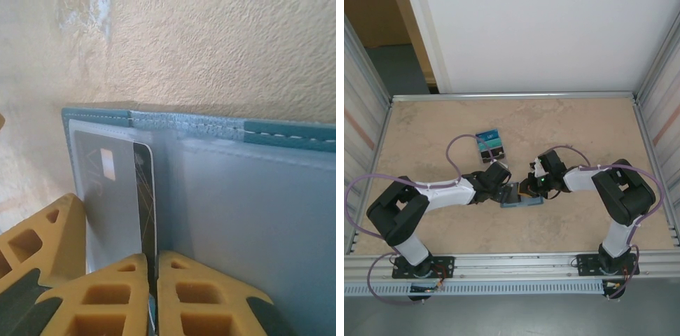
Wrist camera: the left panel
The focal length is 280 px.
My fingers reach the dark card near (144, 204) once I move 4 millimetres to the left, 20 millimetres up and 8 millimetres forward.
You point straight at the card holder near (280, 231) after moving 29 millimetres to the right and 31 millimetres up.
